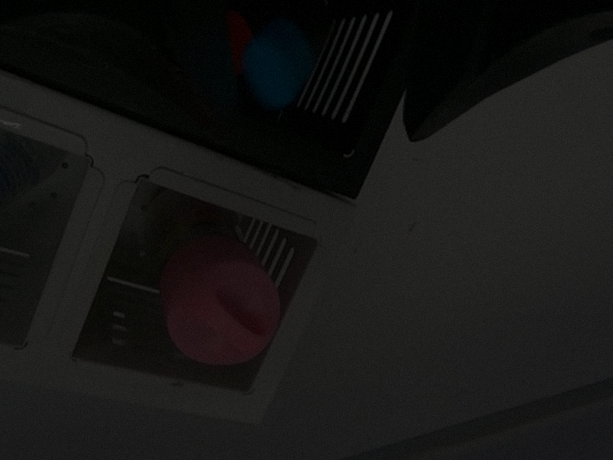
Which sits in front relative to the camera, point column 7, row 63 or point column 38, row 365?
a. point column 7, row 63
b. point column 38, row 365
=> a.
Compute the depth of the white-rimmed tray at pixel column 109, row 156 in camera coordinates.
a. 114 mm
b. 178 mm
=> b.
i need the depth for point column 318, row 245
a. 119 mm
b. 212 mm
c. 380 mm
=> b.
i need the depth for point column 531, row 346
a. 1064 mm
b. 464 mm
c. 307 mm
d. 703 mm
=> b.
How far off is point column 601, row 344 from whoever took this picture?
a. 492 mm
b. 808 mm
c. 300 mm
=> a.
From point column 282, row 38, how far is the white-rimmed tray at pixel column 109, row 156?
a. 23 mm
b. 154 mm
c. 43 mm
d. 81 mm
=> d.
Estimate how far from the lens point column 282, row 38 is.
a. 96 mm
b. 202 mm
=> b.
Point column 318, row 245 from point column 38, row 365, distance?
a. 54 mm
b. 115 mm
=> b.
